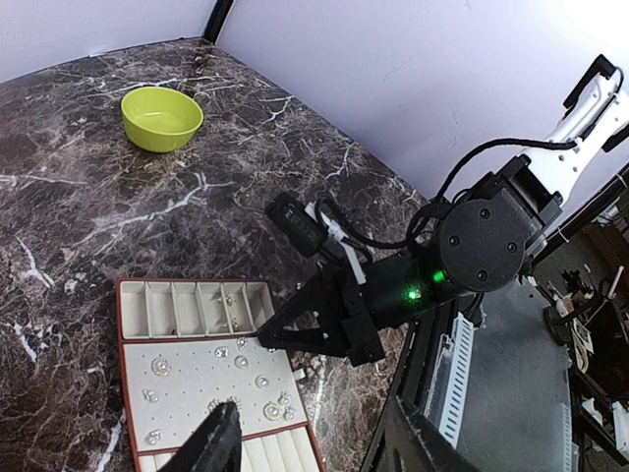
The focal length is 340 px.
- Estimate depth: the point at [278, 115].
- That's 625 mm.
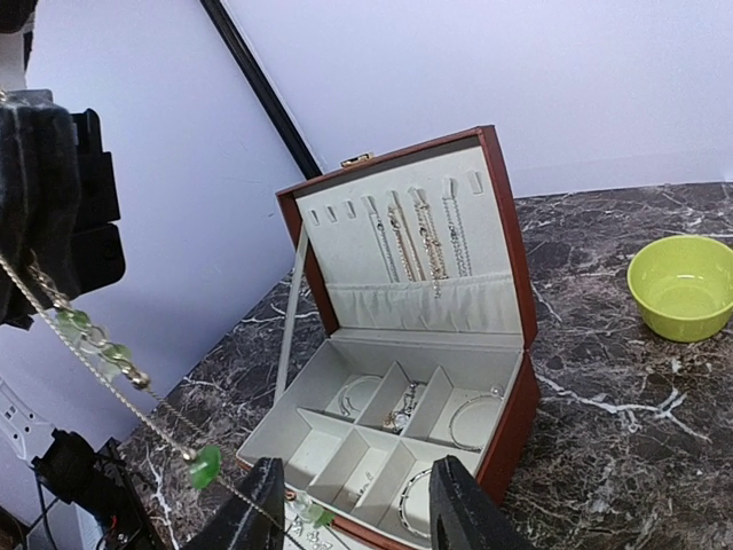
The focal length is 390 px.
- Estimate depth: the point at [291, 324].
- That's 397 mm.
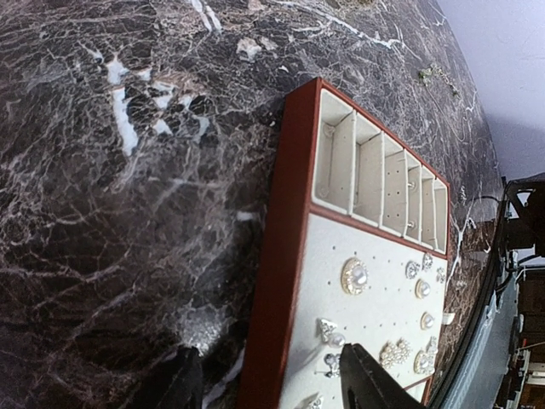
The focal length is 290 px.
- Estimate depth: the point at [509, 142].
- That's 519 mm.
